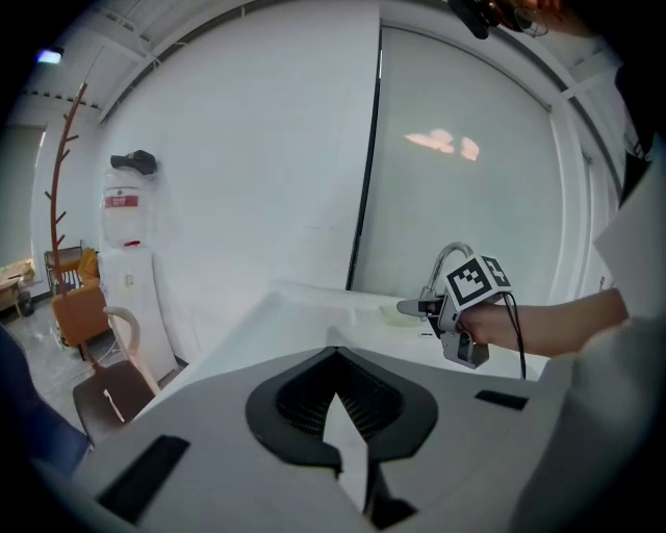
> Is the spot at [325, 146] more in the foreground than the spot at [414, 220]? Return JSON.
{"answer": true}
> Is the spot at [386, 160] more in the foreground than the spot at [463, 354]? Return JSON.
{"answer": false}
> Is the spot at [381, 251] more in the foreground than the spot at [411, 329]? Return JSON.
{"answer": false}
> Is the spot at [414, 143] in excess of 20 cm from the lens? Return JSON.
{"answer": true}
